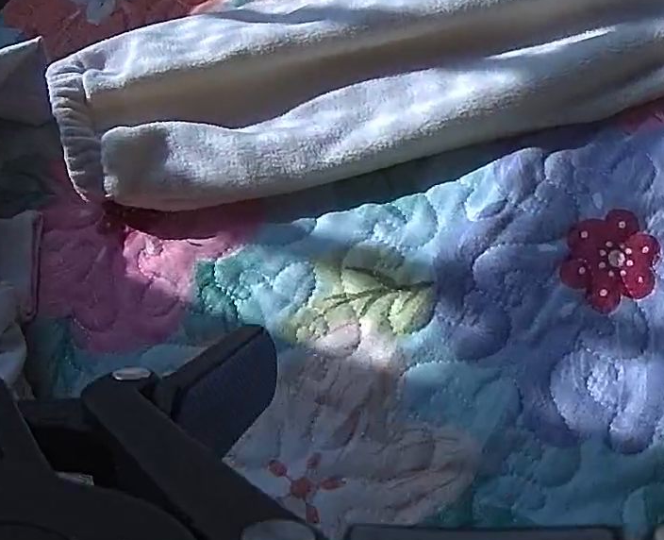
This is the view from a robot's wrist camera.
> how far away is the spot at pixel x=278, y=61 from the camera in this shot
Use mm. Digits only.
363
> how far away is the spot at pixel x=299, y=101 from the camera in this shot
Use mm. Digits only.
370
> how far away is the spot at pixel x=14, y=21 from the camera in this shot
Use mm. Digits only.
473
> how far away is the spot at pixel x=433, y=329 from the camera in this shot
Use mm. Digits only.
321
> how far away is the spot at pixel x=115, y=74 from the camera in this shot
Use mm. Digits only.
375
